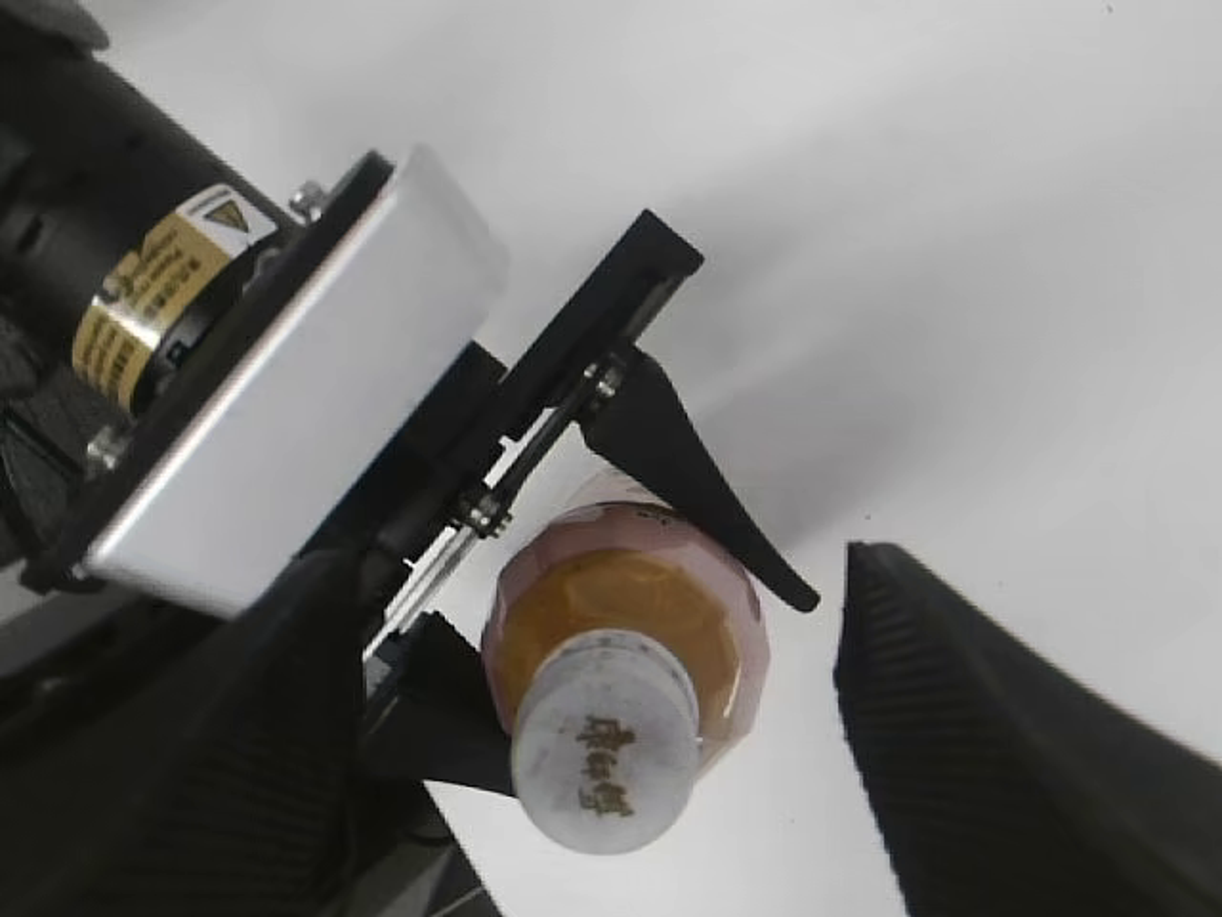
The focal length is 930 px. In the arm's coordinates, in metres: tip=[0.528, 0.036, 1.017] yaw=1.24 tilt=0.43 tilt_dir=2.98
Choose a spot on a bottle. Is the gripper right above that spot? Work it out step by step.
Bottle: at (625, 640)
Going straight down, the gripper lands at: (628, 539)
Gap right in the picture: about 0.000 m
Gap up in the picture: about -0.014 m
Picture right, in the arm's axes = (cos(yaw), sin(yaw)) = (cos(1.24), sin(1.24)) = (0.325, 0.946)
Picture up, in the arm's axes = (-sin(yaw), cos(yaw)) = (-0.946, 0.325)
Move = gap right * picture right + gap up * picture up = 0.000 * (0.325, 0.946) + (-0.014) * (-0.946, 0.325) = (0.013, -0.005) m
New position = tip + move = (0.528, 0.036) + (0.013, -0.005) = (0.541, 0.031) m
Distance to move = sqrt(0.013^2 + (-0.005)^2) = 0.014 m
Lined up (within 0.02 m)? 0.014 < 0.02, so yes
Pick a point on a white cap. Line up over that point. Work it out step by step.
White cap: at (608, 717)
Going straight down, the gripper lands at: (628, 539)
Gap right in the picture: about -0.002 m
Gap up in the picture: about -0.022 m
Picture right, in the arm's axes = (cos(yaw), sin(yaw)) = (cos(1.24), sin(1.24)) = (0.325, 0.946)
Picture up, in the arm's axes = (-sin(yaw), cos(yaw)) = (-0.946, 0.325)
Move = gap right * picture right + gap up * picture up = -0.002 * (0.325, 0.946) + (-0.022) * (-0.946, 0.325) = (0.020, -0.009) m
New position = tip + move = (0.528, 0.036) + (0.020, -0.009) = (0.548, 0.027) m
Distance to move = sqrt(0.020^2 + (-0.009)^2) = 0.022 m
Lined up before the move (within 0.02 m)? 0.022 >= 0.02, so no
